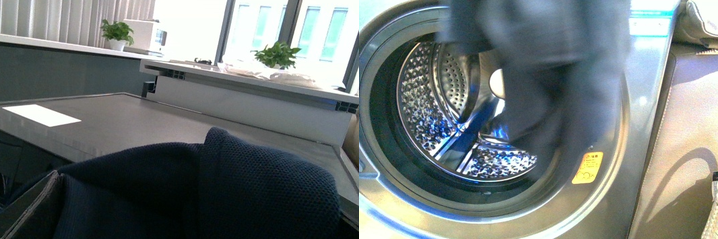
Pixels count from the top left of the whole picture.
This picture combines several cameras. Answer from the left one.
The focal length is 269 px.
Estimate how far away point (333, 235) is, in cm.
7.0
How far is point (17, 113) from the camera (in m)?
0.457
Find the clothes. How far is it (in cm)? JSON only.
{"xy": [231, 205], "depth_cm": 7.7}
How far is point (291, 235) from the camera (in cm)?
6.9
